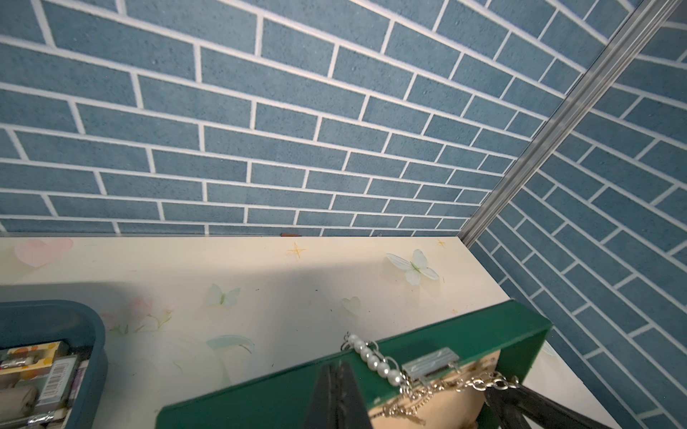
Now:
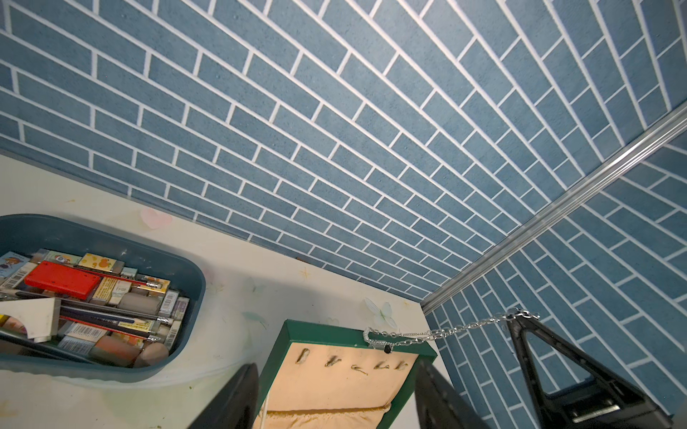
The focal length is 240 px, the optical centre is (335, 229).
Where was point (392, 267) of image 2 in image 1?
[411, 203]
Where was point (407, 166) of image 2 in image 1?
[391, 24]
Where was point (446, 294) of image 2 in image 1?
[490, 213]
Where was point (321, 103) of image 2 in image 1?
out of view
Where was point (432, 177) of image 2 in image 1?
[436, 32]
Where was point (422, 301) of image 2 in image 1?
[460, 232]
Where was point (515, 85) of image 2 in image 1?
out of view
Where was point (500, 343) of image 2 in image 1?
[590, 250]
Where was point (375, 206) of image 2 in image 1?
[360, 119]
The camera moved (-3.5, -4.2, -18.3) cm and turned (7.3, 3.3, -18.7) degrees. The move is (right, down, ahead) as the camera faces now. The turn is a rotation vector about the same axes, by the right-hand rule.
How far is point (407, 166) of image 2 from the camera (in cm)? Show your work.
In image 1: (391, 24)
Lens distortion: small, but non-square pixels can throw off triangulation
Depth ~ 51.1 cm
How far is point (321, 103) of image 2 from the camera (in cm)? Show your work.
In image 1: out of view, so can't triangulate
Depth ~ 40.7 cm
